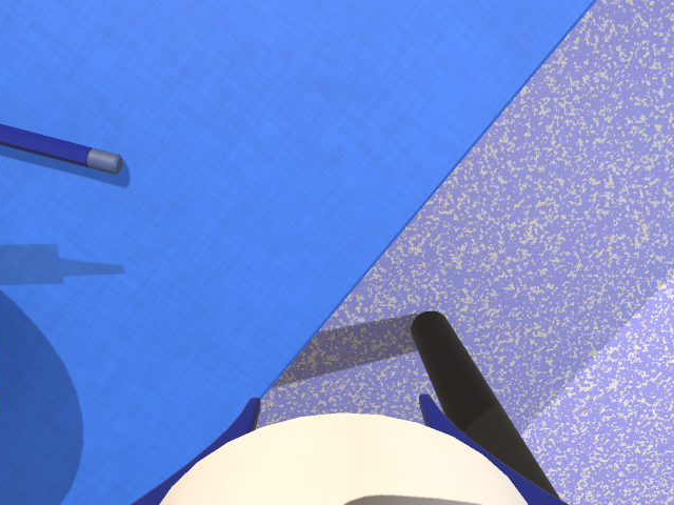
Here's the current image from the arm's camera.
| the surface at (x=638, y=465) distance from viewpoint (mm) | 1308 |
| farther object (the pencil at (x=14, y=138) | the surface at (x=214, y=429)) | surface at (x=214, y=429) |
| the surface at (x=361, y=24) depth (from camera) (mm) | 251 |
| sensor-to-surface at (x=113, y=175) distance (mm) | 265 |
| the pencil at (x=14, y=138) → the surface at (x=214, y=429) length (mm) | 181 |
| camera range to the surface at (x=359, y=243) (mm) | 277 |
